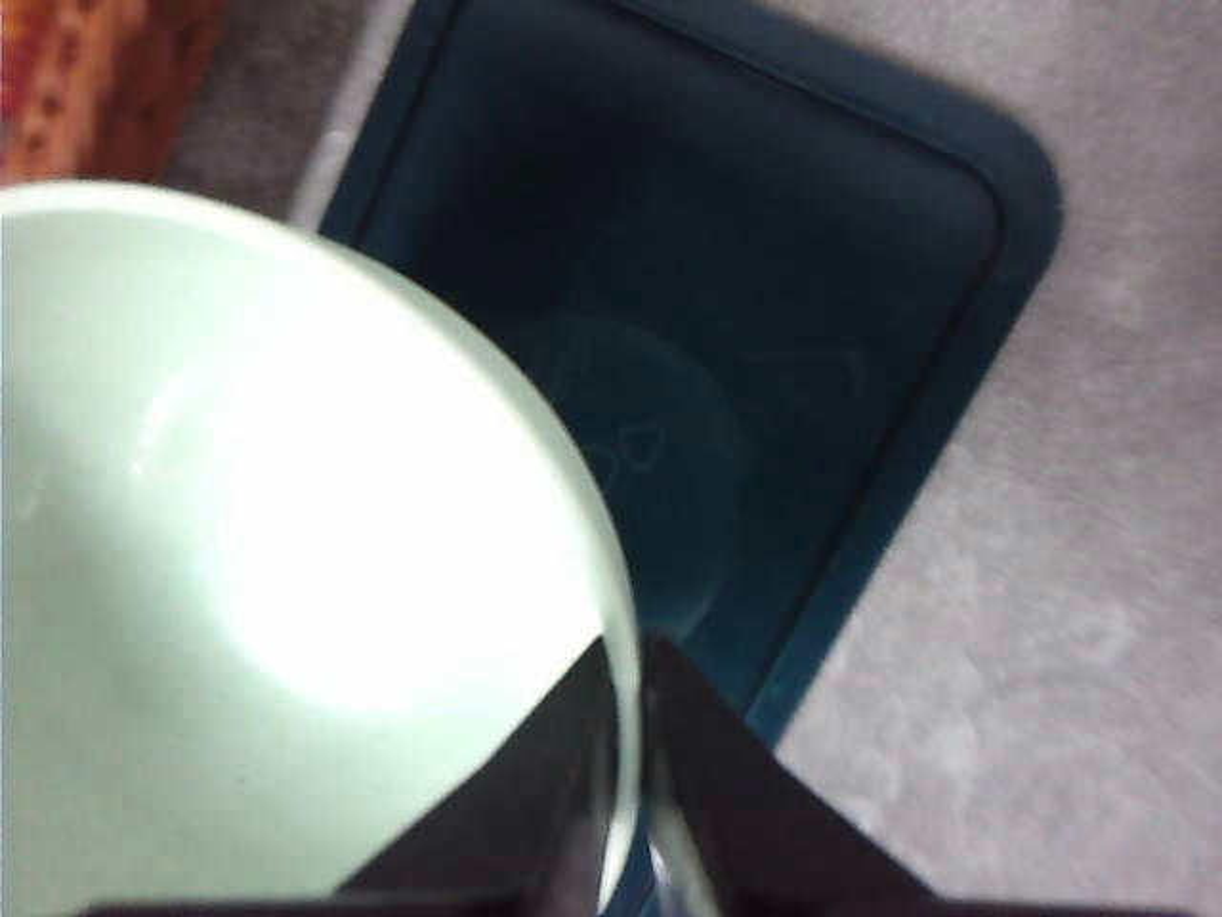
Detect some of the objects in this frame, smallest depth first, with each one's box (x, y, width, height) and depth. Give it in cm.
1. orange woven basket: [0, 0, 223, 183]; 16.9 cm
2. dark blue tray: [323, 0, 735, 741]; 20.3 cm

